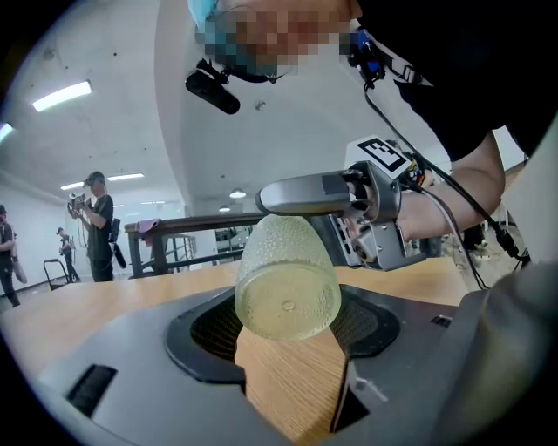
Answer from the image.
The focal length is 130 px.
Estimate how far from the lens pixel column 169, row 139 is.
~118.9cm.
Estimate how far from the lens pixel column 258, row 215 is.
~92.1cm.
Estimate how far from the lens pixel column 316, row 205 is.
~10.2cm.
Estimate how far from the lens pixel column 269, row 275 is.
~6.7cm.
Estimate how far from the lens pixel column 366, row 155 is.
~12.3cm.
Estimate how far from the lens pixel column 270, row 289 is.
~6.7cm.
